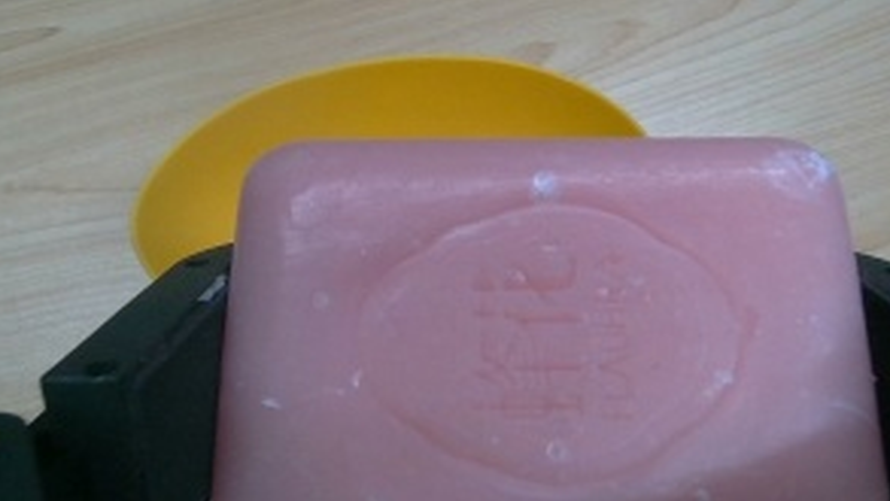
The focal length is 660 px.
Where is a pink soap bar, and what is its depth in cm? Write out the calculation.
Location: (551, 393)
Opposite edges: (227, 363), (868, 354)
Span in pixels = sqrt((868 - 227)^2 + (363 - 354)^2) = 641 px
Physical span ≈ 7.4 cm
Depth = focal length * physical span / span in pixels = 660 * 7.4 / 641 = 7.6 cm
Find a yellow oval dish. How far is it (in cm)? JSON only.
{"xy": [402, 95], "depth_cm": 17.9}
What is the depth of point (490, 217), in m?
0.076
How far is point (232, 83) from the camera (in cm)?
23.0
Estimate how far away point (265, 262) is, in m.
0.076
